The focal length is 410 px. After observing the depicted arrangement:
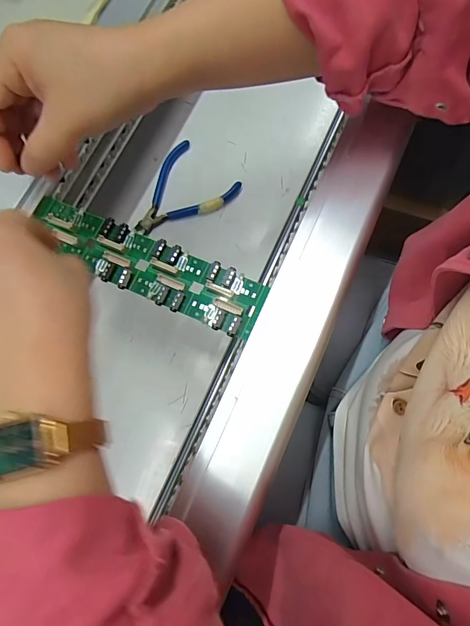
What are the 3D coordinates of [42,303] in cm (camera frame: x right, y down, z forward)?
(-7.7, -0.4, 16.6)

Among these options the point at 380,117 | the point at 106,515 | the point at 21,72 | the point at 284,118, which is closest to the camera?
the point at 106,515

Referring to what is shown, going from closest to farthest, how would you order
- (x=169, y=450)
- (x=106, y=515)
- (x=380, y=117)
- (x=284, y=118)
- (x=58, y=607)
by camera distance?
(x=58, y=607) → (x=106, y=515) → (x=380, y=117) → (x=169, y=450) → (x=284, y=118)

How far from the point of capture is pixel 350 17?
0.691 ft

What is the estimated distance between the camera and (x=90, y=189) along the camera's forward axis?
0.352m

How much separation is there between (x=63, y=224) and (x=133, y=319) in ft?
0.367

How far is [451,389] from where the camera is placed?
21.9 centimetres

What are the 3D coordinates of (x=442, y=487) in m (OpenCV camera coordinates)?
(0.099, 0.083, 0.191)

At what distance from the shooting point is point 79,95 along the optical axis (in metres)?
0.215

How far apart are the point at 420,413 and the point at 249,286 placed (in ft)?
0.437

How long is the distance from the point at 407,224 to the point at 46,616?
931 millimetres

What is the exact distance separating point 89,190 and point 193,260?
0.131 meters

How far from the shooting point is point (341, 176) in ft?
0.987

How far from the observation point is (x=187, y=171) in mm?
449

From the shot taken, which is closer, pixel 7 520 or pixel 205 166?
pixel 7 520

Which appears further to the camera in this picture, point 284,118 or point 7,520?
point 284,118

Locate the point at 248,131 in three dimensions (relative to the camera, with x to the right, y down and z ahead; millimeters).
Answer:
(14, -193, 432)

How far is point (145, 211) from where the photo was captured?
42.0 centimetres

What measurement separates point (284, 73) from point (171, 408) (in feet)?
0.904

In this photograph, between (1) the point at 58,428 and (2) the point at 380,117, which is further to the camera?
(2) the point at 380,117

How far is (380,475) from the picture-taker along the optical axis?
28.4cm

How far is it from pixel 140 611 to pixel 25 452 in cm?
6.6

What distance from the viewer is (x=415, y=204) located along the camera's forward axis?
866 mm
